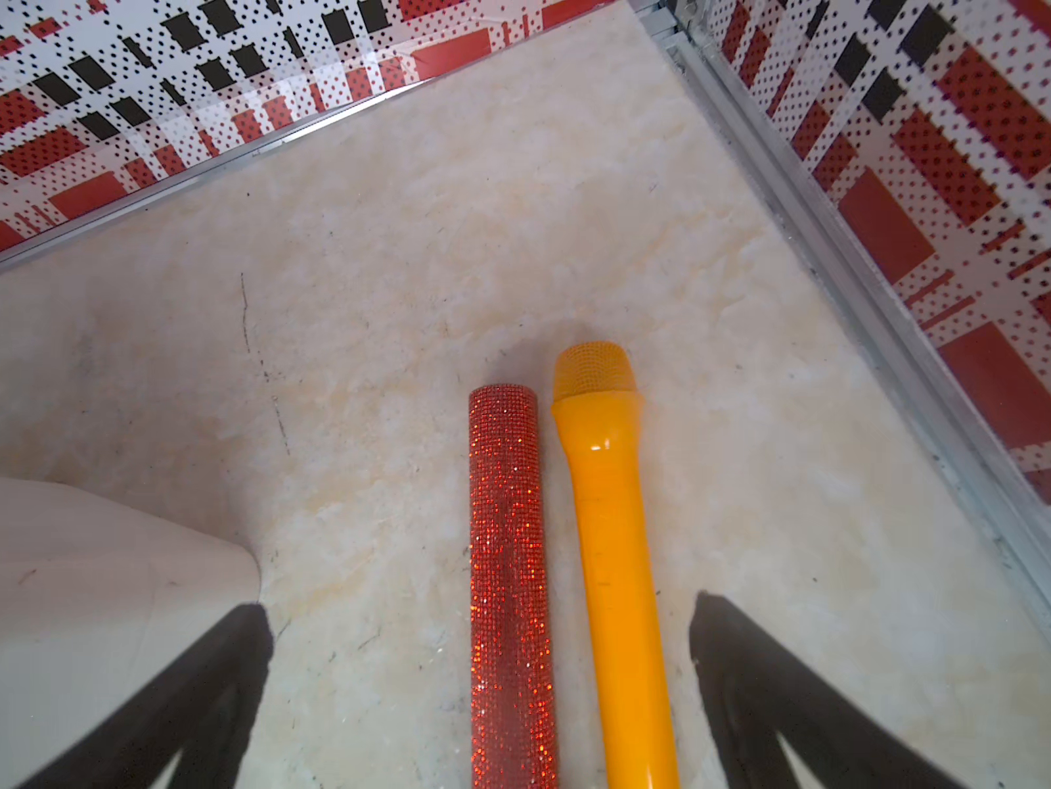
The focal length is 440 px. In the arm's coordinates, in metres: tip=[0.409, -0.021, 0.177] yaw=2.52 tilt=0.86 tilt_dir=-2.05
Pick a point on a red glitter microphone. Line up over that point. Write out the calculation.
Red glitter microphone: at (512, 669)
Where the gripper would land: (521, 607)
Error right in the image ≈ -0.006 m
Error up in the image ≈ -0.025 m
Image right, in the arm's axes = (cos(yaw), sin(yaw)) = (cos(2.52), sin(2.52)) = (-0.813, 0.582)
Image up, in the arm's axes = (-sin(yaw), cos(yaw)) = (-0.582, -0.813)
Move = error right × image right + error up × image up = -0.006 × (-0.813, 0.582) + (-0.025) × (-0.582, -0.813) = (0.019, 0.017) m
New position = tip + move = (0.409, -0.021) + (0.019, 0.017) = (0.428, -0.004) m
Length of the move = √(0.019² + 0.017²) = 0.025 m
Lined up to begin with (within 0.02 m)? 0.025 ≥ 0.02, so no
